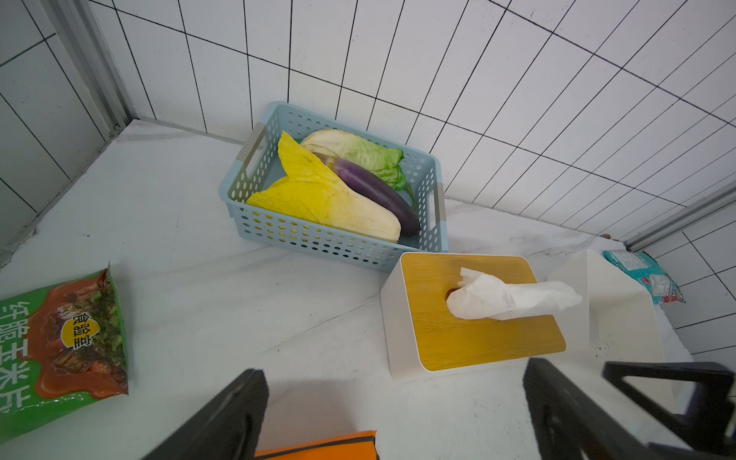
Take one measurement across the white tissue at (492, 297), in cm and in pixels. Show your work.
True size ≈ 11.9 cm
Edges: (452, 291), (566, 308)
Size in the image = √((566 - 452)² + (308 - 291)²) = 115 px
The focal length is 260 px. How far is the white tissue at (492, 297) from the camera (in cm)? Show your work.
Distance = focal length · true size / size in the image = 260 · 11.9 / 115 = 26.9 cm
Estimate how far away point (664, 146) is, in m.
0.496
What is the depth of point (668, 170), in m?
0.538
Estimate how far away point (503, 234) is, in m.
0.553
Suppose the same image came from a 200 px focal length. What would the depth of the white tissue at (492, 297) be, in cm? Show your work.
Distance = focal length · true size / size in the image = 200 · 11.9 / 115 = 20.7 cm
